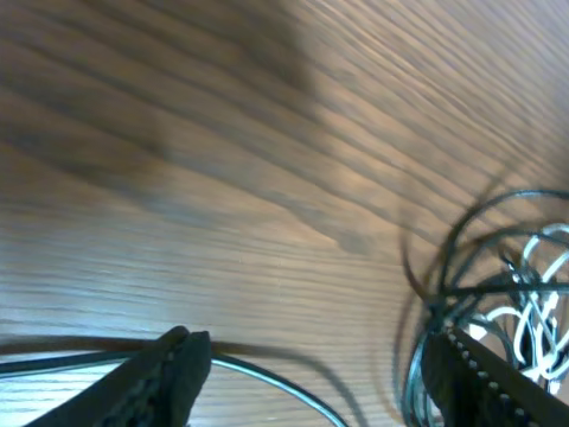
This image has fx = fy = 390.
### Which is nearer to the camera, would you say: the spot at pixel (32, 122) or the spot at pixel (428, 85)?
The spot at pixel (32, 122).

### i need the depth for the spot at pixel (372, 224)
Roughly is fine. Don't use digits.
Nineteen centimetres.

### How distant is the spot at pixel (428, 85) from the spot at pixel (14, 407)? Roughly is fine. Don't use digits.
Twenty-two centimetres.

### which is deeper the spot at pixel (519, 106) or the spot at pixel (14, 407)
The spot at pixel (519, 106).

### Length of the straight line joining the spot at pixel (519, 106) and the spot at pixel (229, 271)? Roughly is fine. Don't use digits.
Twenty-two centimetres.

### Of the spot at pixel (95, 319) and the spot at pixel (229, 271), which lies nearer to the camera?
The spot at pixel (95, 319).

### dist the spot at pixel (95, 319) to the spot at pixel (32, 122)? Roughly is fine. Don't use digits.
Seven centimetres.

